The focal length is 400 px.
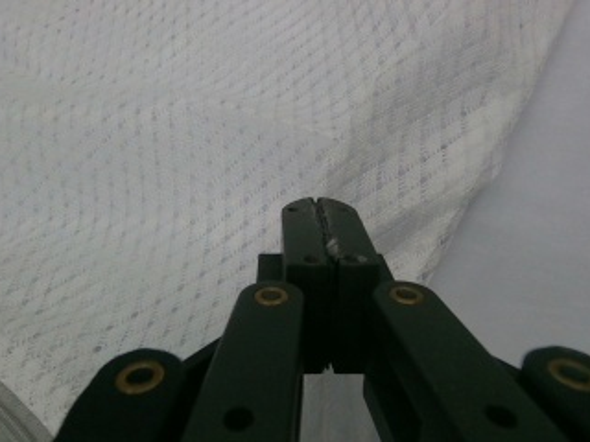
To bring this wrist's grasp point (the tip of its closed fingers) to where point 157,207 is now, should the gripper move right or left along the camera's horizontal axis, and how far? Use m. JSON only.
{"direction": "left", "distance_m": 0.065}

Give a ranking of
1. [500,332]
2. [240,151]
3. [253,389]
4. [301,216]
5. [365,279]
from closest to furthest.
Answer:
1. [253,389]
2. [365,279]
3. [301,216]
4. [500,332]
5. [240,151]

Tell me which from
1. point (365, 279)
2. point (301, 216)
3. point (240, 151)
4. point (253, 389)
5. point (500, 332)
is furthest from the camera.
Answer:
point (240, 151)

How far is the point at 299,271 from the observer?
0.258ft

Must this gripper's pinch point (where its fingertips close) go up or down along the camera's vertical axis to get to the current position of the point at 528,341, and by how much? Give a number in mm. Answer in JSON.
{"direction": "down", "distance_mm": 35}

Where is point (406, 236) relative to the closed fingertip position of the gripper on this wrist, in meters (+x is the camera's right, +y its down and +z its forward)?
(0.029, -0.001, 0.022)

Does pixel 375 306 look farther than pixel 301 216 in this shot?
No

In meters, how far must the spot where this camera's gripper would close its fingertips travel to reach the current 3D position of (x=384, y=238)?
0.031

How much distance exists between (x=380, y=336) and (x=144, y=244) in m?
0.120

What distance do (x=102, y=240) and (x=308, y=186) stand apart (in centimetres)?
9.0

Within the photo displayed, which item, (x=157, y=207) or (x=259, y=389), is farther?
(x=157, y=207)

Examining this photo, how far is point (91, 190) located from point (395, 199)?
0.419 ft

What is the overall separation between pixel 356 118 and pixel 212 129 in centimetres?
6.0

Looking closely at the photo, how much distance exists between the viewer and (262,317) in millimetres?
66

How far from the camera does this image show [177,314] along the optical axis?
14.5 centimetres

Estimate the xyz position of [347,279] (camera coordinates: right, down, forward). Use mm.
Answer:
(10, 11, 78)

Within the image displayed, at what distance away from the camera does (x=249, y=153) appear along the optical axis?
0.535ft

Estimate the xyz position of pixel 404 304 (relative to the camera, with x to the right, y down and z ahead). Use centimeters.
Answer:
(1.9, 1.5, 7.0)

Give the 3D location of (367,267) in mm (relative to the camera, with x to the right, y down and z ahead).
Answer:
(14, 9, 78)

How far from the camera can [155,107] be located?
6.91 inches

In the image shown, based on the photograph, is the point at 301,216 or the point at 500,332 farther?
the point at 500,332

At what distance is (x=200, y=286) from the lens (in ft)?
0.484

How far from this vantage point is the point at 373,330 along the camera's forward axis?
73 millimetres

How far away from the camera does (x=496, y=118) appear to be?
0.143 m

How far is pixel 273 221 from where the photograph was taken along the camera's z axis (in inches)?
5.97

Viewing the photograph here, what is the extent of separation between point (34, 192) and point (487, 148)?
188 millimetres

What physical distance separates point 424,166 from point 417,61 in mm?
41
